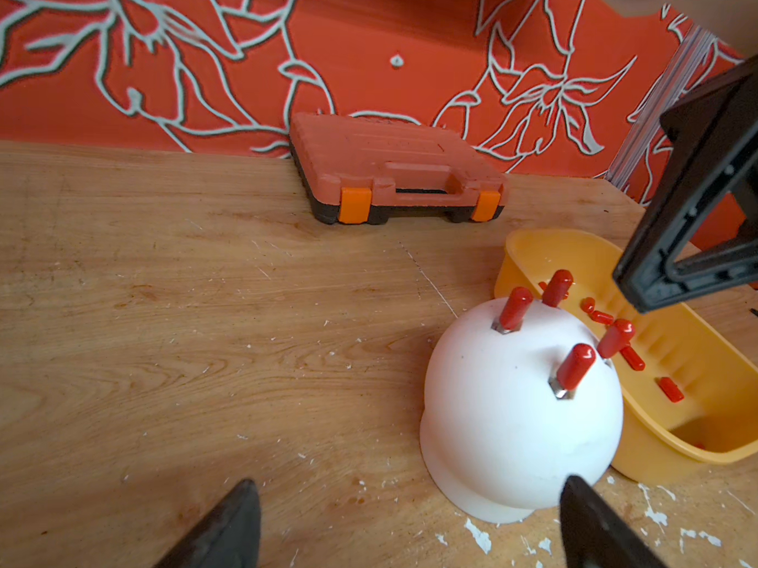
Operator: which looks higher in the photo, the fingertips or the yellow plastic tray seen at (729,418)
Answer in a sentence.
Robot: The yellow plastic tray seen at (729,418) is higher in the photo.
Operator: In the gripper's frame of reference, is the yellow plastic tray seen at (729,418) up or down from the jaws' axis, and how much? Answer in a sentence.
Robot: The gripper's vertical error to the yellow plastic tray seen at (729,418), expressed in its own frame, is 155 millimeters down.
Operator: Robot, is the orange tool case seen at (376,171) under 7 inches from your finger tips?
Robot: No.
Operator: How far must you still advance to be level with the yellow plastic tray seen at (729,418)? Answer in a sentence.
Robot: The axial distance from the jaws to the yellow plastic tray seen at (729,418) is 176 millimeters.
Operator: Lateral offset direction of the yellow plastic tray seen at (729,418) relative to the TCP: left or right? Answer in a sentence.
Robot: Aligning the TCP with the yellow plastic tray seen at (729,418) requires a shift to the right.
